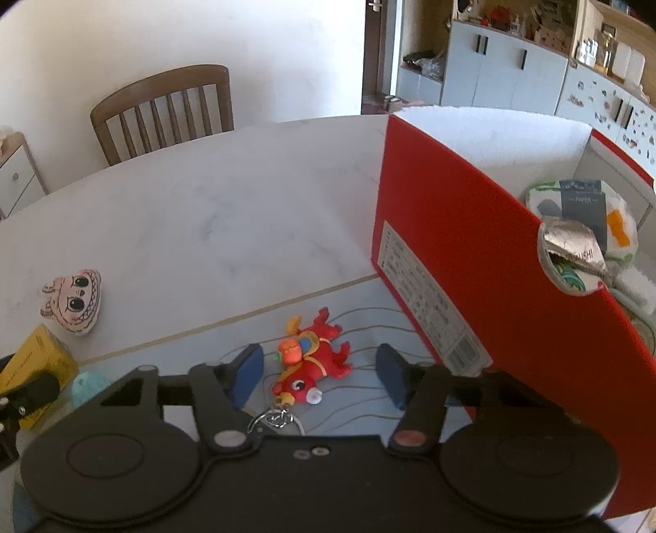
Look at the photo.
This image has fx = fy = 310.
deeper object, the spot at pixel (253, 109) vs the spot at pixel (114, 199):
the spot at pixel (253, 109)
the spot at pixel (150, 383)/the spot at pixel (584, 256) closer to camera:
the spot at pixel (150, 383)
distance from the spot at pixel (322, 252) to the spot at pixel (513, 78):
205.8 cm
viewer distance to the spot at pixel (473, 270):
11.7 cm
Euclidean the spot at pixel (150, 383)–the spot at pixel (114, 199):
30.0 cm
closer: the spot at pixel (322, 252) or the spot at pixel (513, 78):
the spot at pixel (322, 252)
